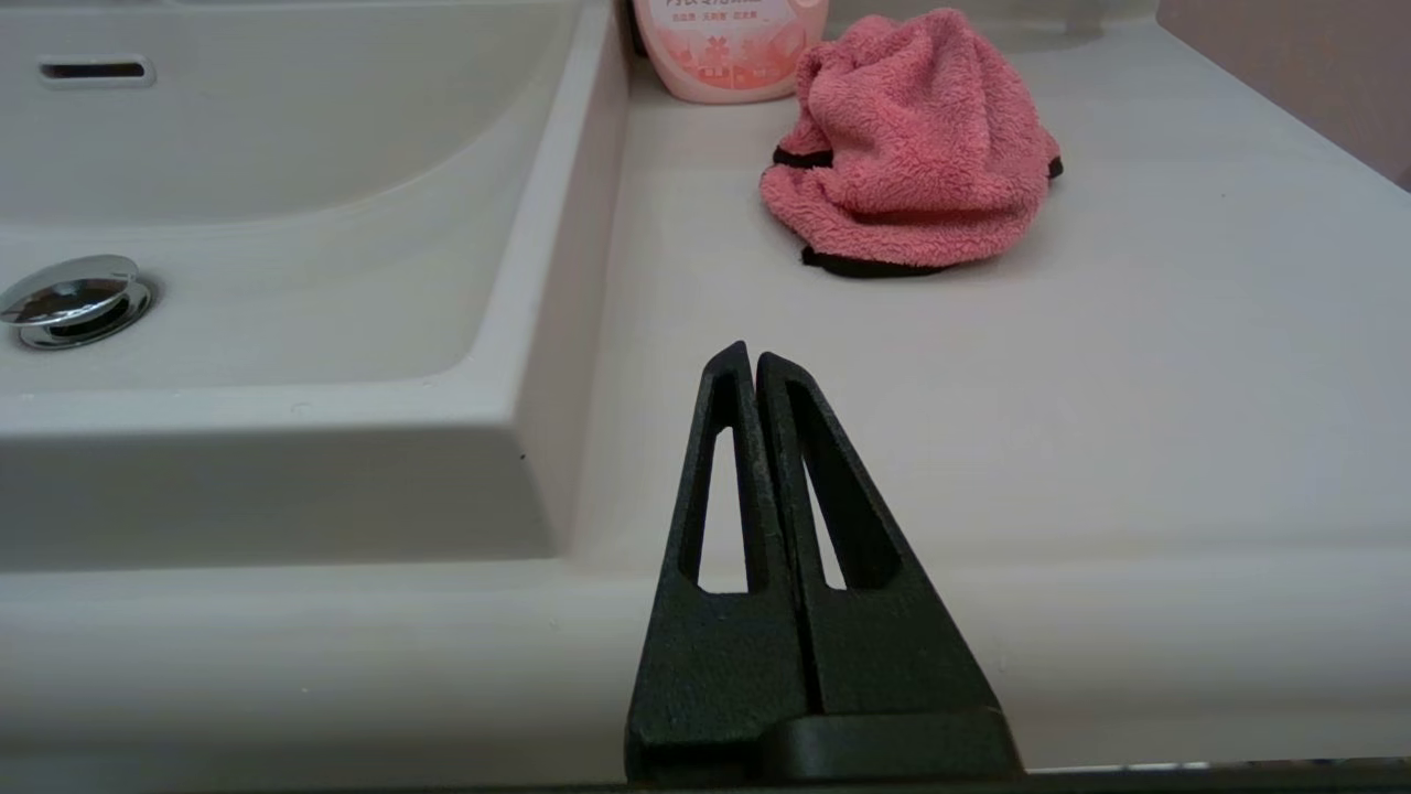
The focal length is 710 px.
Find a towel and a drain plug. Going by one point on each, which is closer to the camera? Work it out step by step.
Towel: at (908, 139), depth ≈ 28.2 cm
Drain plug: at (71, 299), depth ≈ 38.4 cm
Comparison: 28.2 < 38.4
Closer: towel
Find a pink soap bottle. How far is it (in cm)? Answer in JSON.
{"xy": [726, 44], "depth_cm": 39.5}
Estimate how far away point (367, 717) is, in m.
0.19
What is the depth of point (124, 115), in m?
0.41
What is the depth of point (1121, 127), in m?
0.38
